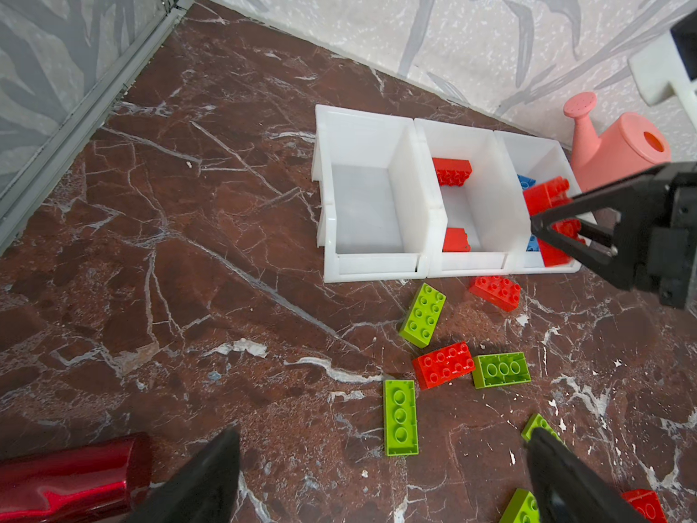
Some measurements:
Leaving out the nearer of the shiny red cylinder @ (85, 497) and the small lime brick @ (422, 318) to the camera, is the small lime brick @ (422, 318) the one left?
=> Yes
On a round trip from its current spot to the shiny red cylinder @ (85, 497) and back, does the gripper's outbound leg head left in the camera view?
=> Yes
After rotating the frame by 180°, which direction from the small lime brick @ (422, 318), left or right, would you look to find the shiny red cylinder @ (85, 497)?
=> Right
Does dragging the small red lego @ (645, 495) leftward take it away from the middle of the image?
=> No
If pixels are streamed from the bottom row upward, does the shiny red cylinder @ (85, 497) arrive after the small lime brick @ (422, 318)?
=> No
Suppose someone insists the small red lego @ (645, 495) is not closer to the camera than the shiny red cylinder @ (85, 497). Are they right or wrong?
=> Right
